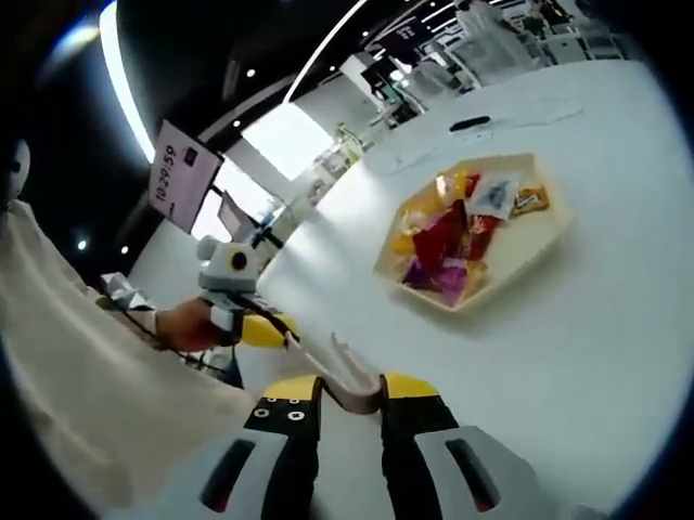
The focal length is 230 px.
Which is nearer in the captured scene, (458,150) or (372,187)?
(458,150)

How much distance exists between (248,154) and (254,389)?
512.0 centimetres

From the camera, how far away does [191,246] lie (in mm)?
3790

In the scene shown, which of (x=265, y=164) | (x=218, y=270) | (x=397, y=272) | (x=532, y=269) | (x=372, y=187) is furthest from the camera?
(x=265, y=164)

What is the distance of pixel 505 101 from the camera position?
358mm

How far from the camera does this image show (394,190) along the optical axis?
446mm

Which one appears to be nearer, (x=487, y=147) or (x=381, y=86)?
(x=487, y=147)

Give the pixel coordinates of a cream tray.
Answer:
(555, 233)

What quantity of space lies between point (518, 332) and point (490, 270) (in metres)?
0.061

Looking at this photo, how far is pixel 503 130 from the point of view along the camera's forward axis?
29.1cm

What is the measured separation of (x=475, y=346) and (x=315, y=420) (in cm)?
12.9

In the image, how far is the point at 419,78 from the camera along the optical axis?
4.335 feet

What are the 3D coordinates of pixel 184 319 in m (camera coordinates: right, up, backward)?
(-0.211, -0.064, -0.234)

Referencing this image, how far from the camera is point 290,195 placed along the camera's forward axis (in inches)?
184.20

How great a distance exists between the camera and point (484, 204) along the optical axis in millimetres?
201

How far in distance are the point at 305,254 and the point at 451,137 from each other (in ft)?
1.530

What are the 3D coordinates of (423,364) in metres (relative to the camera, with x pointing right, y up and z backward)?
(0.058, -0.076, -0.166)

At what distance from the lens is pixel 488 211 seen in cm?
19.1
